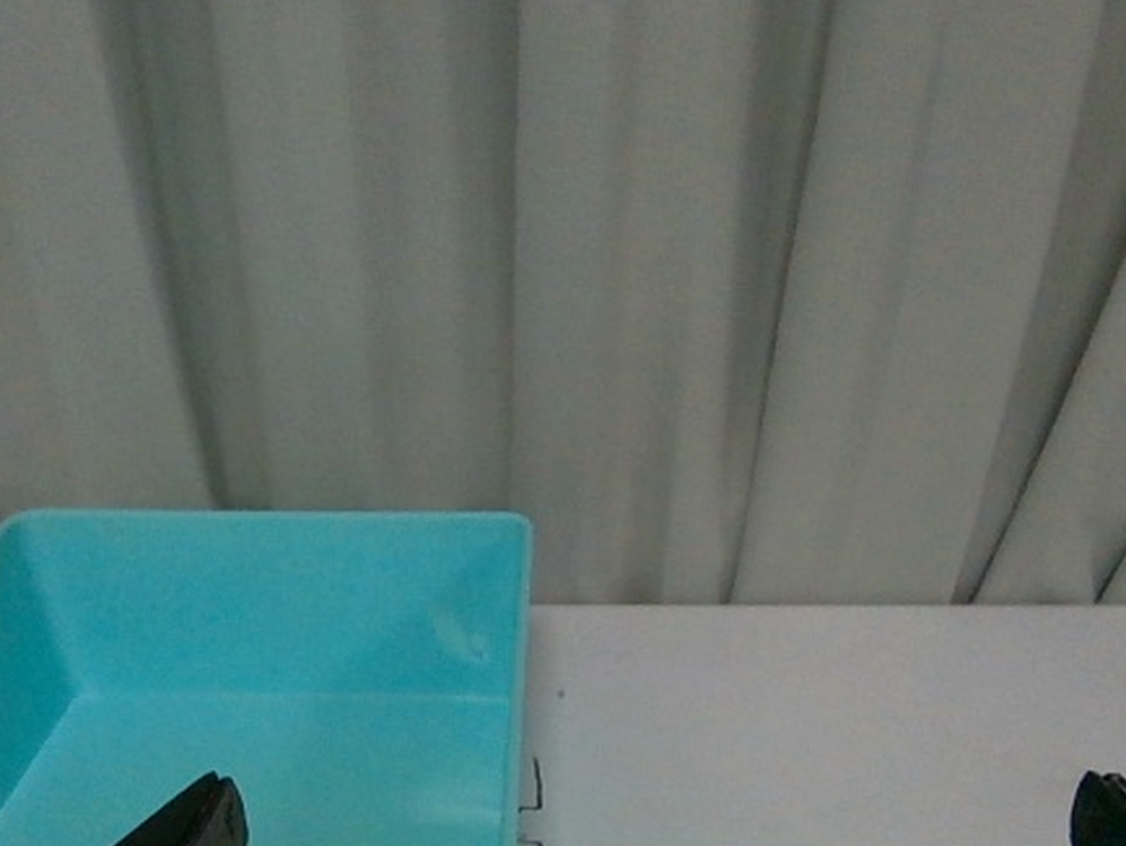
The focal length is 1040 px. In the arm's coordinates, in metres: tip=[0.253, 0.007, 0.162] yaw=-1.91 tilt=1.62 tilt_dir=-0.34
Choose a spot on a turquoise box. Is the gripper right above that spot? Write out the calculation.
Turquoise box: pixel (112, 787)
Where the gripper would land: below the image
Gap right in the image ≈ -0.197 m
Gap up in the image ≈ 0.286 m
Image right, in the arm's axes = (cos(yaw), sin(yaw)) = (cos(-1.91), sin(-1.91)) = (-0.333, -0.943)
Image up, in the arm's axes = (-sin(yaw), cos(yaw)) = (0.943, -0.333)
Move = gap right × image right + gap up × image up = -0.197 × (-0.333, -0.943) + 0.286 × (0.943, -0.333) = (0.335, 0.091) m
Goal = tip + move = (0.253, 0.007) + (0.335, 0.091) = (0.588, 0.098) m
Length of the move = √(0.335² + 0.091²) = 0.347 m
Lined up (within 0.02 m)? 0.347 ≥ 0.02, so no
